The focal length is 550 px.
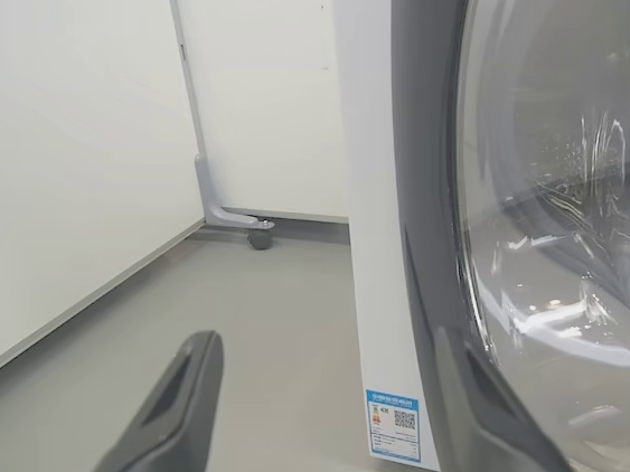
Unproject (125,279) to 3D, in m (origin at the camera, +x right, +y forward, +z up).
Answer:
(-0.425, 1.240, -0.098)

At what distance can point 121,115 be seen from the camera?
118.2 centimetres

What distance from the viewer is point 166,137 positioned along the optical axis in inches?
51.64

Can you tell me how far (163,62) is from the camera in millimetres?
1284

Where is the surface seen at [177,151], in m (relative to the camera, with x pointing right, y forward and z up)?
(-0.331, 1.353, 0.202)

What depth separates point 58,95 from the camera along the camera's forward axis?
1.040 m

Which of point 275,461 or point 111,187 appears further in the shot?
point 111,187

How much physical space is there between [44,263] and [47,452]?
0.372m

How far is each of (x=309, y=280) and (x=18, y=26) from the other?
72.8cm

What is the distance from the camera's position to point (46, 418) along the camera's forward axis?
88.8 centimetres

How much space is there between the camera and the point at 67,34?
3.425 feet

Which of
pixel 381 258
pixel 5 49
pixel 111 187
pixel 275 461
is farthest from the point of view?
pixel 111 187

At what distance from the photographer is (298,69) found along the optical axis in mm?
1235

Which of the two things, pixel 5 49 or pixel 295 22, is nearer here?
pixel 5 49

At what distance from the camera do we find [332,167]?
4.263ft

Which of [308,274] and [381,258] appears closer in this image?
[381,258]

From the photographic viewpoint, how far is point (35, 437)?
849mm

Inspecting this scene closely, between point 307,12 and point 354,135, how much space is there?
744 mm

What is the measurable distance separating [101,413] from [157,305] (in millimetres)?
348

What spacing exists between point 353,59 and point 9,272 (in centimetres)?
77.7

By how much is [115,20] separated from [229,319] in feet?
2.119

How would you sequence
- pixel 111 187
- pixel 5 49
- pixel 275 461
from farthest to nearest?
pixel 111 187 > pixel 5 49 > pixel 275 461

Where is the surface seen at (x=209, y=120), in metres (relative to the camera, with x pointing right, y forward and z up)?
(-0.259, 1.394, 0.285)
